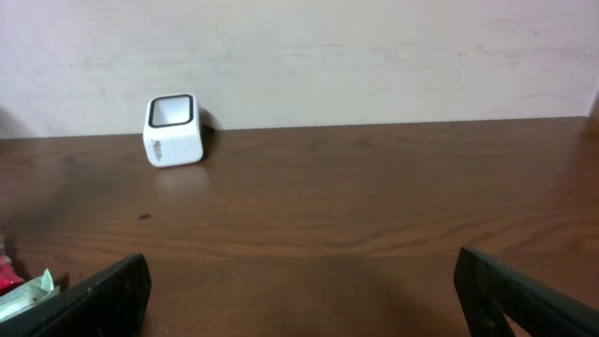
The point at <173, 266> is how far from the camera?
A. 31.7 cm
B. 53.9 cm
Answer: A. 31.7 cm
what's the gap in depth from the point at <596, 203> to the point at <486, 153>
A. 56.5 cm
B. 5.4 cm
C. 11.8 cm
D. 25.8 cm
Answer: C. 11.8 cm
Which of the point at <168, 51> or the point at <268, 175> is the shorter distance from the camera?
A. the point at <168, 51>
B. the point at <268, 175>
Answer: B. the point at <268, 175>
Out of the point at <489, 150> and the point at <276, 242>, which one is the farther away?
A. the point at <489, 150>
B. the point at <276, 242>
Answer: A. the point at <489, 150>
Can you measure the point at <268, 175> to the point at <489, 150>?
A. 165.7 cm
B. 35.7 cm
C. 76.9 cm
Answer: B. 35.7 cm
